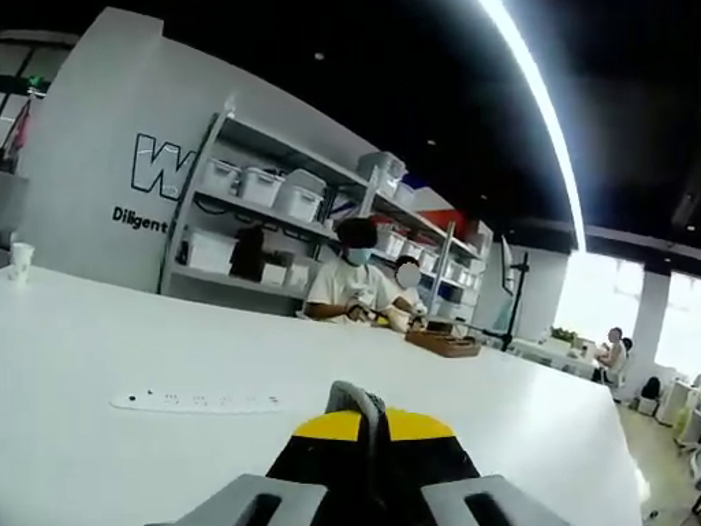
Determine the distance from pixel <316, 141> to pixel <551, 450>. In m, please. Return JSON.
Answer: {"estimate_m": 3.07}
Of pixel <316, 141> and pixel <476, 226>, which has the smaller depth? Return JSON.
Answer: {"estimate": "pixel <316, 141>"}
Tell me the distance from the viewpoint to pixel <567, 252>. In m, please. Return JSON.
Answer: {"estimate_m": 4.19}
